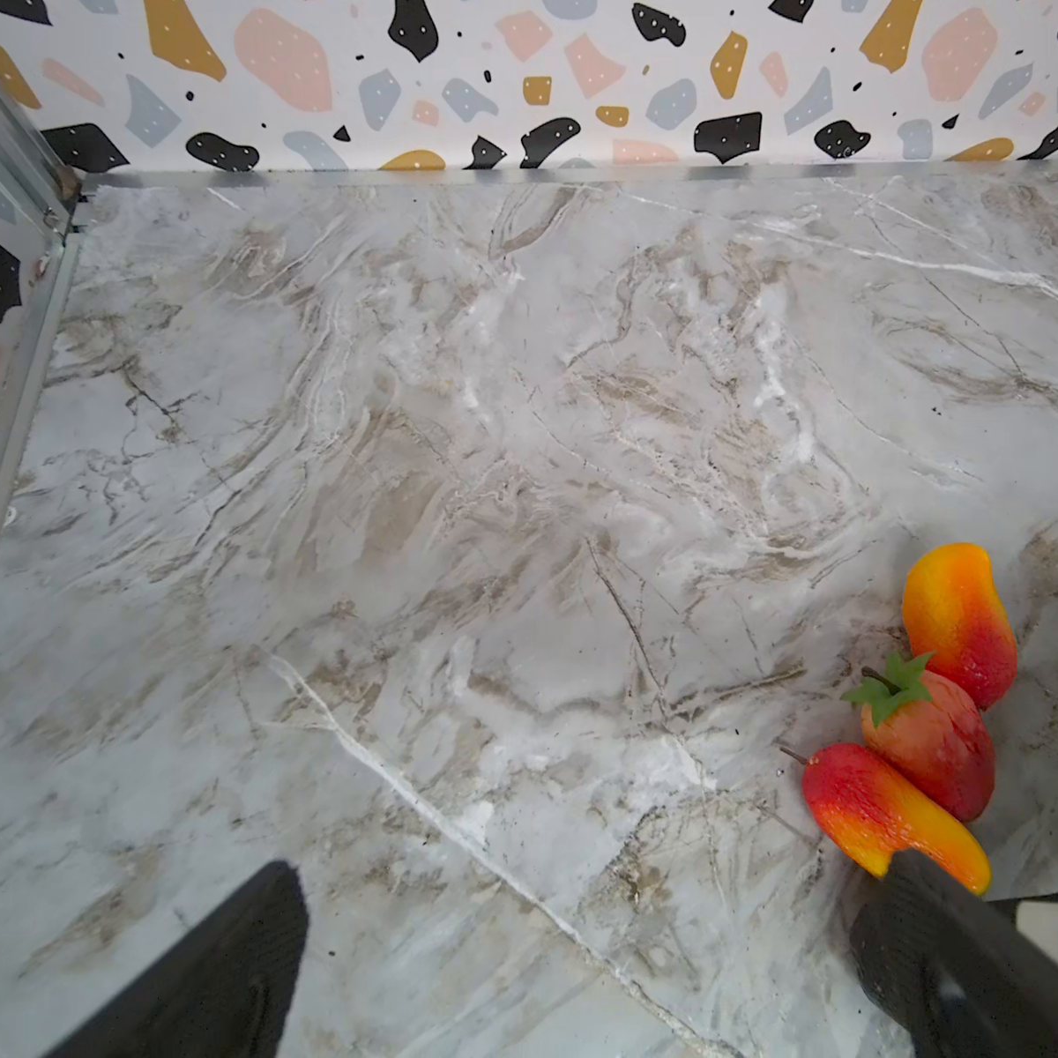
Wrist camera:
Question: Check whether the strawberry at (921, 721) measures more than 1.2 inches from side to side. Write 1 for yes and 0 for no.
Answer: 1

